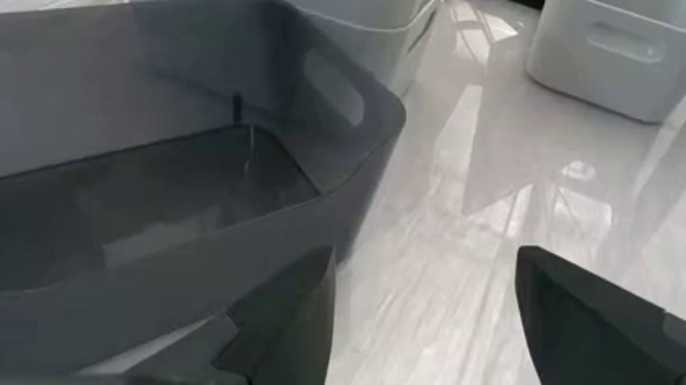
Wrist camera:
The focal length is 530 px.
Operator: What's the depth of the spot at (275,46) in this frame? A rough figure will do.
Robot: About 29 centimeters.
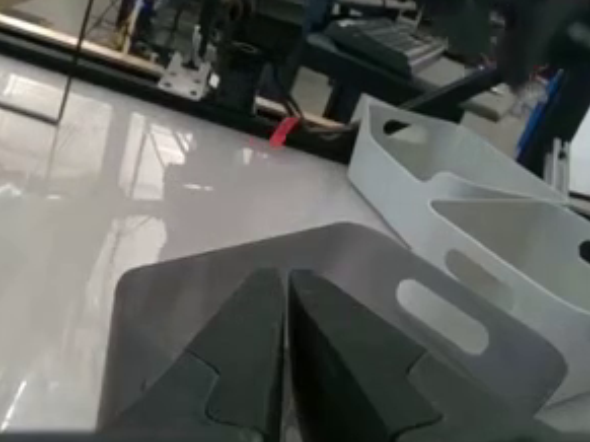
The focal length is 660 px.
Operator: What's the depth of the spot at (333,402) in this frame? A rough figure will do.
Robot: About 8 centimeters.
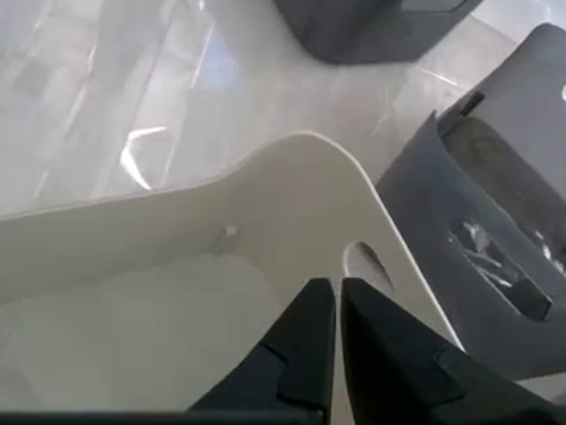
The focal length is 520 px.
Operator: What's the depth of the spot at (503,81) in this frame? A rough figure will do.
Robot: About 31 centimeters.
